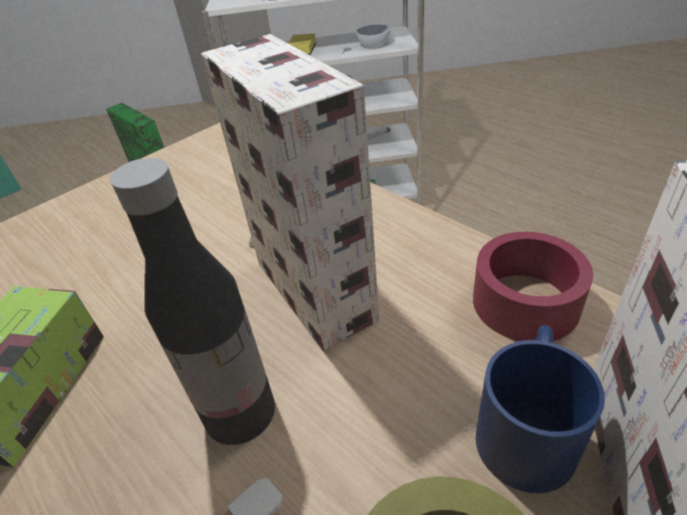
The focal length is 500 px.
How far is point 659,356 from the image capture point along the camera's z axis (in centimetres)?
27.0

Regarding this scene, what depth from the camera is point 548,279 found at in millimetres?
488

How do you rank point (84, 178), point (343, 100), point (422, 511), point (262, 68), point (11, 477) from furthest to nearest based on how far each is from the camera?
point (84, 178)
point (11, 477)
point (262, 68)
point (343, 100)
point (422, 511)

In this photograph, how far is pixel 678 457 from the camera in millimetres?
246

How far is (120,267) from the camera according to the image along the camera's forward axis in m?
0.570

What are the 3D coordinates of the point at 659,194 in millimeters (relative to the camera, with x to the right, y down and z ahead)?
(1174, -234, 1837)

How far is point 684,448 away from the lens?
0.788ft

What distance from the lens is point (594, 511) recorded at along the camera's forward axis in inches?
13.01

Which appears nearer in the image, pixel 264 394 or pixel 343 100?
pixel 343 100

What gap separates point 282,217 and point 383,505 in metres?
0.212

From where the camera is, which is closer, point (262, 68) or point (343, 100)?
point (343, 100)

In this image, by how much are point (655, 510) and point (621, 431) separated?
0.059 metres

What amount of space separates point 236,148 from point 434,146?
6.375 ft

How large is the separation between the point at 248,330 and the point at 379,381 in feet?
0.444

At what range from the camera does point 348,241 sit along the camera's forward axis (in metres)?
0.392

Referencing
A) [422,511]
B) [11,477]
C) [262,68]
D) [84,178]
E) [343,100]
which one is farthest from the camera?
[84,178]

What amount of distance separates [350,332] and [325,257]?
102mm

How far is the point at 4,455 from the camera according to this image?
0.383 meters

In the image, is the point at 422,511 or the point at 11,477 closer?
the point at 422,511

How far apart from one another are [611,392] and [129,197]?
0.331 metres

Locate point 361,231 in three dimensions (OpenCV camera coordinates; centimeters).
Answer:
(1.4, -2.1, 39.3)

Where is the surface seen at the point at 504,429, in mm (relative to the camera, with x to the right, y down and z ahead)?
(102, 109, 313)

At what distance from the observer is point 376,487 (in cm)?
35.5
